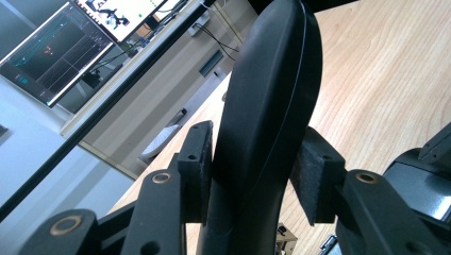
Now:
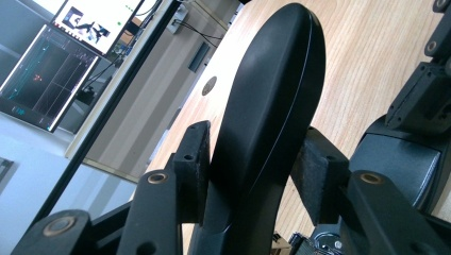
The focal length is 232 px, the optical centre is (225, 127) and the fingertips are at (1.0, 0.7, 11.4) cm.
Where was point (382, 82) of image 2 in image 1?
[410, 120]
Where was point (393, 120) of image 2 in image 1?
[427, 156]
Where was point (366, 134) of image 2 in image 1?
[395, 162]
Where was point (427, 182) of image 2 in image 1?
[449, 211]
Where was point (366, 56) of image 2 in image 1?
[396, 96]
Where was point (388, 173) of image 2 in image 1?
[412, 198]
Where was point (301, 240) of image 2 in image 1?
[332, 247]
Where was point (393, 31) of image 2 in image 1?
[423, 78]
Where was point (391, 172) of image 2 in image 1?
[415, 198]
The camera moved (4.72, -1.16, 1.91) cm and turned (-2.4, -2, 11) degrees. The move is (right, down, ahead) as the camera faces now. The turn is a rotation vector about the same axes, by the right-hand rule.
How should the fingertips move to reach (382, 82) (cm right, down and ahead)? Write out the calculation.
In image 1: (410, 120)
Lens distortion: small
Corrected for the turn = (410, 120) rotated by (2.4, 2, -11) degrees = (419, 73)
Parallax in x = 419 - 382 = 37 px
Pixels from centre = 419 - 225 = 194 px
Depth = (focal length * move right - pixels from centre * move ahead) / parallax = (232 * 4.72 - 194 * 1.91) / 37 = (1095.04 - 370.54) / 37 = 724.5 / 37 = 19.6 cm
Right of the camera = (x - centre x) * depth / focal length = (382 - 225) * 19.6 / 232 = 13.3 cm
Down from the camera = (y - centre y) * depth / focal length = (82 - 127) * 19.6 / 232 = -3.8 cm
From the fingertips = (right, down, depth) - fingertips = (13.3, -3.8, 19.6) - (1.0, 0.7, 11.4) = (12.3, -4.5, 8.2) cm
Is that point where the fingertips would close? no
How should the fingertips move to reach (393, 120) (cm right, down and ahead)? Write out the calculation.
In image 1: (427, 156)
Lens distortion: small
Corrected for the turn = (427, 156) rotated by (2.4, 2, -11) degrees = (442, 106)
Parallax in x = 442 - 393 = 49 px
Pixels from centre = 442 - 225 = 217 px
Depth = (focal length * move right - pixels from centre * move ahead) / parallax = (232 * 4.72 - 217 * 1.91) / 49 = (1095.04 - 414.47) / 49 = 680.57 / 49 = 13.9 cm
Right of the camera = (x - centre x) * depth / focal length = (393 - 225) * 13.9 / 232 = 10.1 cm
Down from the camera = (y - centre y) * depth / focal length = (120 - 127) * 13.9 / 232 = -0.4 cm
From the fingertips = (right, down, depth) - fingertips = (10.1, -0.4, 13.9) - (1.0, 0.7, 11.4) = (9.1, -1.1, 2.5) cm
Is that point where the fingertips would close? no
